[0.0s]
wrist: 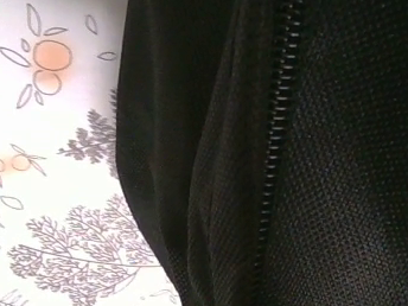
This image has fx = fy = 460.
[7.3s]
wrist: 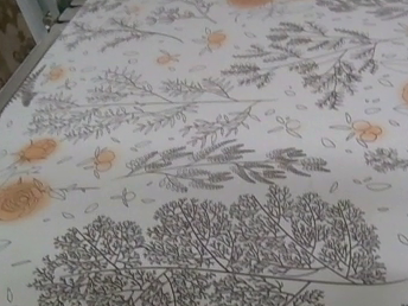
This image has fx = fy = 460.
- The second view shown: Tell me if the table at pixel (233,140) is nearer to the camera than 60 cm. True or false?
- true
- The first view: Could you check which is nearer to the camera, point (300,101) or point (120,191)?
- point (300,101)
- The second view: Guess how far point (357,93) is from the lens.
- 27.1 cm
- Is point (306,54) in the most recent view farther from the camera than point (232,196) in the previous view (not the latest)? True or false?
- true
